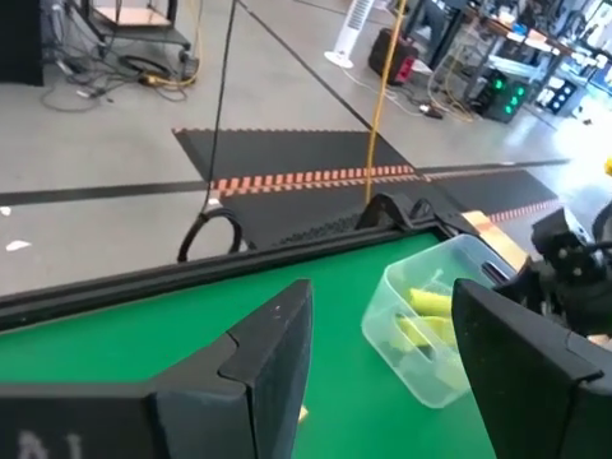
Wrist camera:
[request] Work out how far point [420, 352] is from the camera's viewpoint. Use a full sentence.
[reply] The distance between the lens and point [420, 352] is 1.3 feet.
[request] How far from the camera would you say point [573, 196] is? Use a full sentence.
[reply] The depth of point [573, 196] is 11.1 feet.
[request] Work out how far point [537, 124] is from the camera's viewpoint. Use a full sentence.
[reply] The distance between the lens and point [537, 124] is 16.0 feet.
[request] Depth reading at point [333, 75]? Use a full sentence.
[reply] Measured from the camera, point [333, 75] is 11.9 feet away.
[request] Let me know the depth of point [301, 217]. Use a full sentence.
[reply] Point [301, 217] lies at roughly 6.4 feet from the camera.
[request] Estimate the distance that separates point [573, 196] and point [193, 78]. Use a full sentence.
[reply] The segment joining point [573, 196] and point [193, 78] has a length of 10.4 feet.
